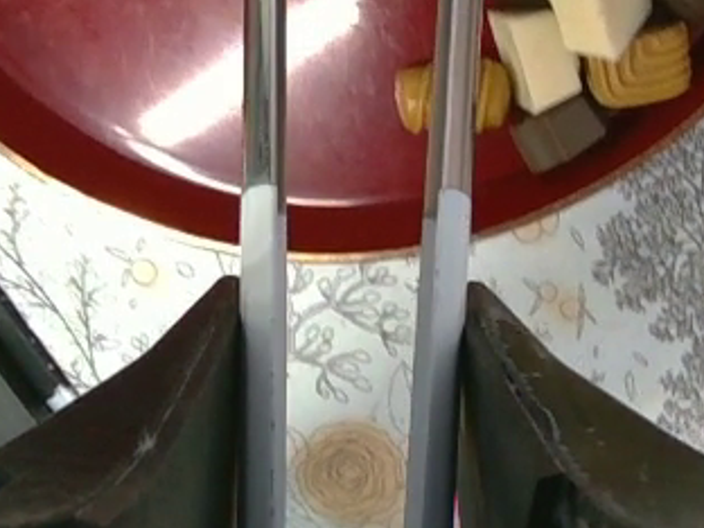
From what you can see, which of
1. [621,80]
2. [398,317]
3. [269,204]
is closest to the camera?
[269,204]

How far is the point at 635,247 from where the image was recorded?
0.301 metres

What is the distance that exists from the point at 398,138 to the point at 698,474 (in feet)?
0.731

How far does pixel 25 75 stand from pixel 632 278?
0.649ft

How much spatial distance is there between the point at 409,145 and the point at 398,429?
3.80 inches

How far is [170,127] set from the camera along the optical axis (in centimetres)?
29.8

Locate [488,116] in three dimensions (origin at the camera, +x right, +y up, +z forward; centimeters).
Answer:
(3.9, 4.2, 27.4)

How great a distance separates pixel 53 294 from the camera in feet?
1.063

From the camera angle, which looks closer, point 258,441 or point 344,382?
point 258,441

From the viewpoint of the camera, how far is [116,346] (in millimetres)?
328

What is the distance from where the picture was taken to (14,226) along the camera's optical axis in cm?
31.7

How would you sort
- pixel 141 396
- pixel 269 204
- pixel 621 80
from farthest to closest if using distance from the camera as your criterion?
1. pixel 621 80
2. pixel 269 204
3. pixel 141 396

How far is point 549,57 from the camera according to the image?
25.8 cm

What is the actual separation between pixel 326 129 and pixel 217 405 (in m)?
0.193

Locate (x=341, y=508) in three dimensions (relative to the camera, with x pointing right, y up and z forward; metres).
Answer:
(-0.003, -0.083, 0.339)

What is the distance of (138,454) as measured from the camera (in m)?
0.084

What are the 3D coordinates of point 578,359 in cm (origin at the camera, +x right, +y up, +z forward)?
(7.2, -3.0, 31.4)

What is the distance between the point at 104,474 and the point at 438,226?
0.194 ft

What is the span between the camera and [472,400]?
0.121m

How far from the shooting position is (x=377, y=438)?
33.0 centimetres

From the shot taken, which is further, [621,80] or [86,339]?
[86,339]

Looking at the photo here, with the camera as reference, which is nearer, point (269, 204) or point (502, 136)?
point (269, 204)

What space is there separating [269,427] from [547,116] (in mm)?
165
